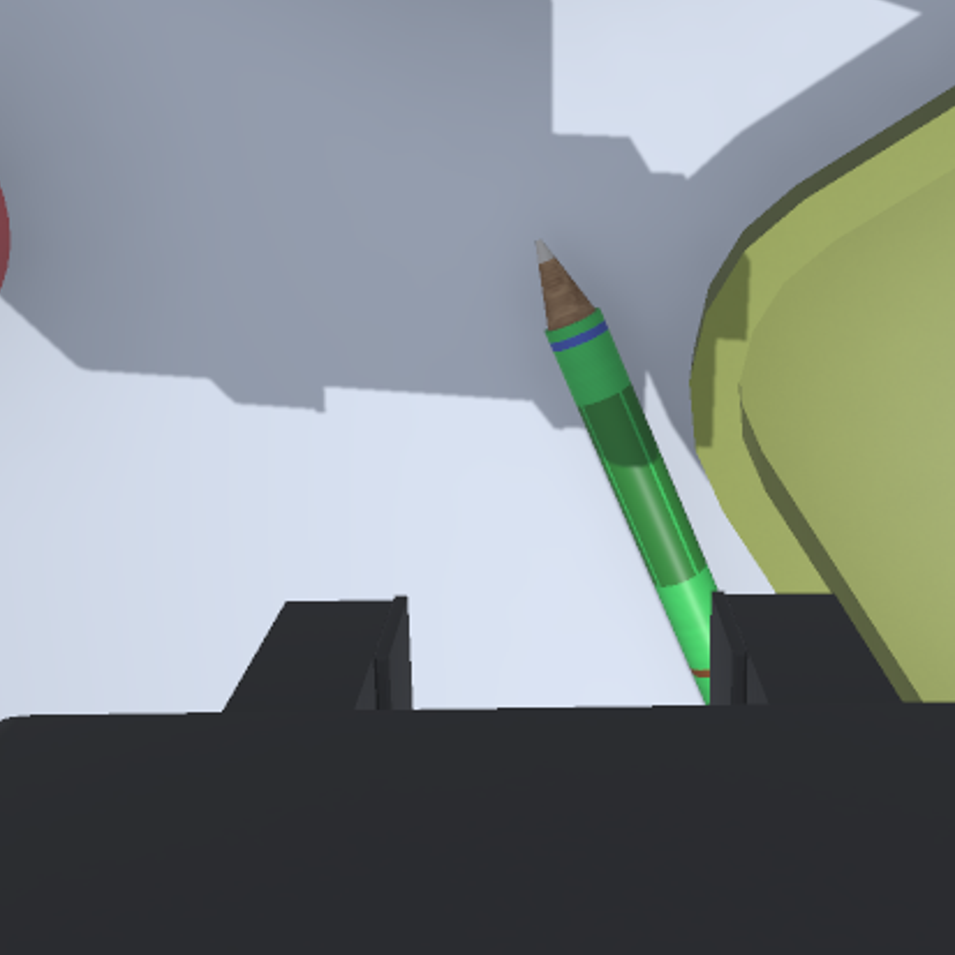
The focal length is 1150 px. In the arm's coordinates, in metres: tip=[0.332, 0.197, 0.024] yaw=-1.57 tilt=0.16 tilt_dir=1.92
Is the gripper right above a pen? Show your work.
Pen: pixel (630, 461)
Where the gripper would land: (614, 484)
Offset right in the image ≈ 0.004 m
Offset up in the image ≈ 0.008 m
Image right, in the arm's axes = (cos(yaw), sin(yaw)) = (cos(-1.57), sin(-1.57)) = (0.001, -1.000)
Image up, in the arm's axes = (-sin(yaw), cos(yaw)) = (1.000, 0.001)
Move = offset right * image right + offset up * image up = 0.004 * (0.001, -1.000) + 0.008 * (1.000, 0.001) = (0.008, -0.004) m
Target = tip + move = (0.332, 0.197) + (0.008, -0.004) = (0.340, 0.193) m
Length of the move = sqrt(0.008^2 + (-0.004)^2) = 0.009 m
Lined up (within 0.02 m)? 0.009 < 0.02, so yes
